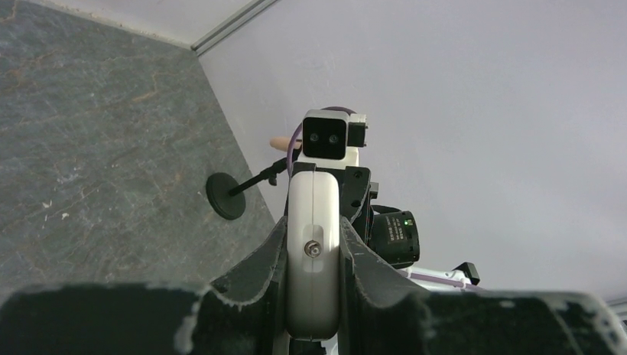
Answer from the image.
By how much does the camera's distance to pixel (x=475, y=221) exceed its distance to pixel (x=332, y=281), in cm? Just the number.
69.4
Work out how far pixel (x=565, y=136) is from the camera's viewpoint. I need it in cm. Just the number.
70.8
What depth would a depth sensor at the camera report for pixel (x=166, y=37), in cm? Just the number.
82.0
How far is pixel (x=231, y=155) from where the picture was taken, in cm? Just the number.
86.4
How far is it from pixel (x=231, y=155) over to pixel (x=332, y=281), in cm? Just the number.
80.0
